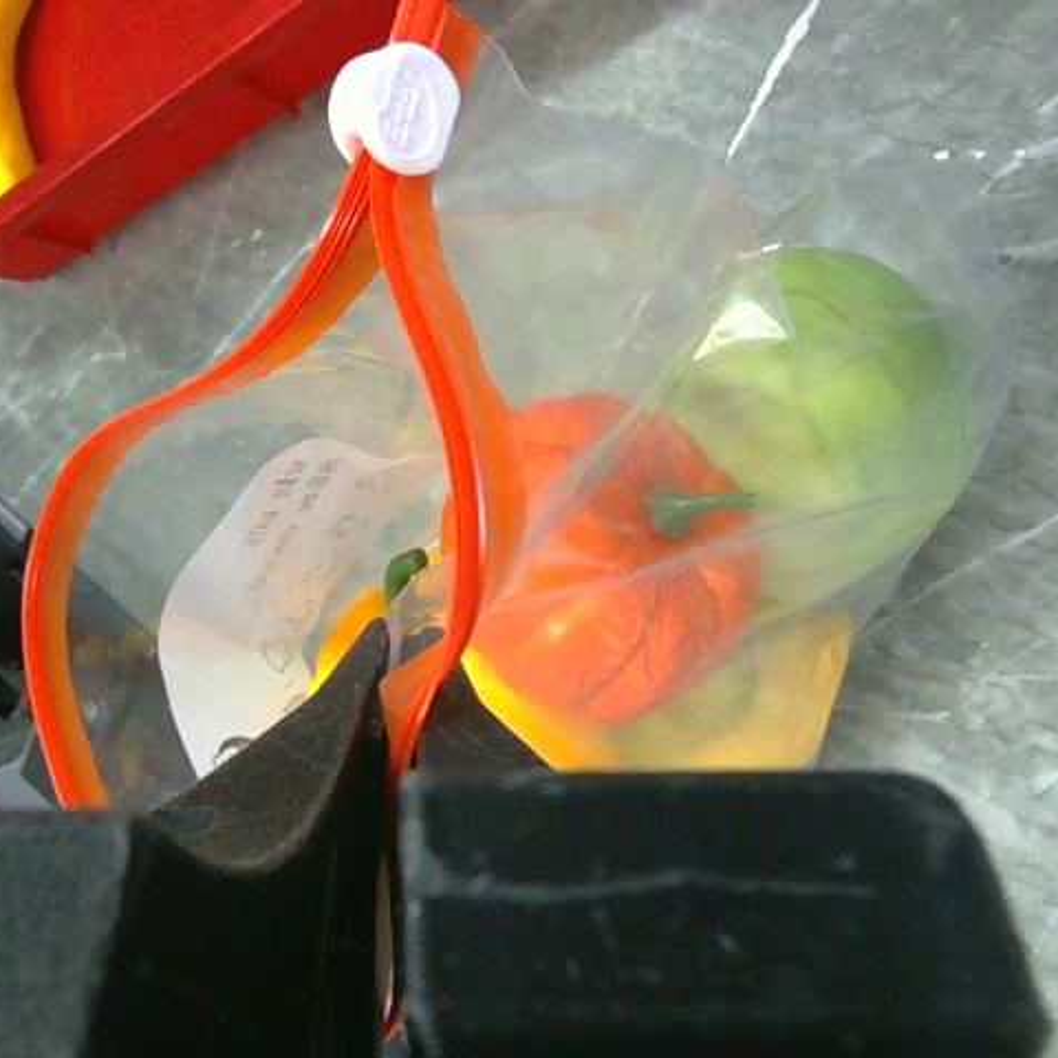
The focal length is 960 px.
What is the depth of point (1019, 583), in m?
0.327
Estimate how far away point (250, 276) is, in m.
0.472
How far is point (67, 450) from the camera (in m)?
0.534
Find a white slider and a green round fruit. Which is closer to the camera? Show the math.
White slider: at (400, 106), depth ≈ 11.7 cm
Green round fruit: at (825, 419), depth ≈ 26.1 cm
Compare the depths: 11.7 < 26.1
Closer: white slider
